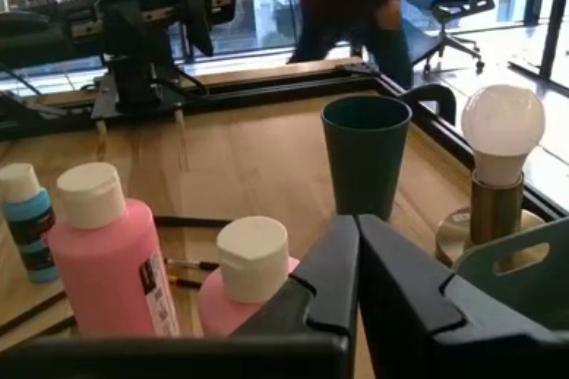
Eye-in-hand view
> From the camera's angle, does the small blue bottle at (27,211) head right if it's pushed away from the white cap at (252,237)?
No.
> After the wrist spins the camera half a turn around its viewing axis, where would the small blue bottle at (27,211) be relative to the white cap at (252,237): left or right?
Right.
> Suppose two grippers wait at opposite side edges of the image. Which one, left or right, has the shorter reach to the pink bottle at (106,240)?
Left.
> Which direction should the small blue bottle at (27,211) be pushed, away from the camera or toward the camera, so it ends up the same distance from the lens as the white cap at (252,237)?
Toward the camera.
> If I pad the canvas so the pink bottle at (106,240) ends up centred, which side needs no padding, right or left?
Right.
> Would an on-camera flash light the white cap at (252,237) less strongly than the small blue bottle at (27,211)?
No.
